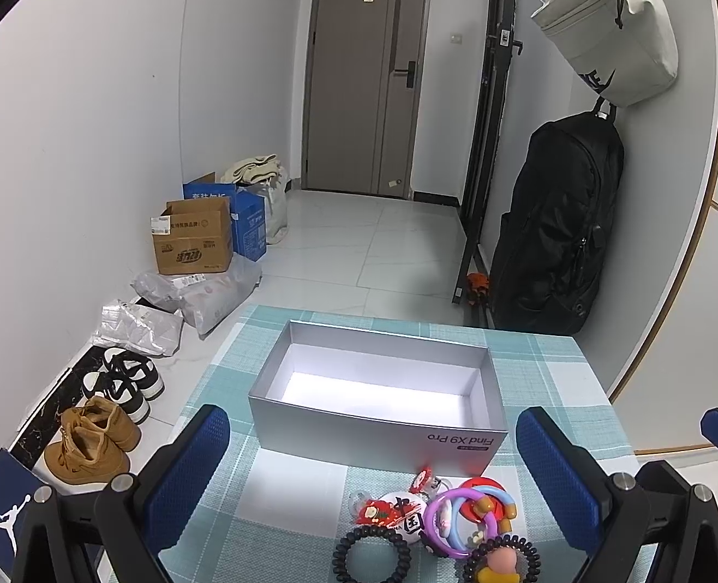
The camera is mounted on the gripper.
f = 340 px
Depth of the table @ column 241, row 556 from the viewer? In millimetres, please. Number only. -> 159
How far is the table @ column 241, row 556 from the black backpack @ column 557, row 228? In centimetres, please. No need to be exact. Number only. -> 57
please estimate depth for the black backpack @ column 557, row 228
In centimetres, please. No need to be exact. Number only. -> 47
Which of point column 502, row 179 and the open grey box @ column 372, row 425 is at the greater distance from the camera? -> point column 502, row 179
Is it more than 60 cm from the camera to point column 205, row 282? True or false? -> true
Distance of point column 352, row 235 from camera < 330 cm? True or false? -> true
